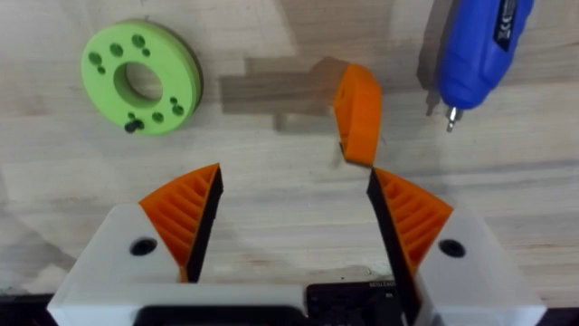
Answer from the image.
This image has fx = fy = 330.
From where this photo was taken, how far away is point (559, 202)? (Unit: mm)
354mm

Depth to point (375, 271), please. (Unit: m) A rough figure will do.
0.41m

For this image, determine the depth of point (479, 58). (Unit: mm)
231mm

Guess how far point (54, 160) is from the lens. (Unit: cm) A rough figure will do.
32cm

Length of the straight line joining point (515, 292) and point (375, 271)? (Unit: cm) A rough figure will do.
33cm

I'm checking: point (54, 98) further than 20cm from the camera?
yep

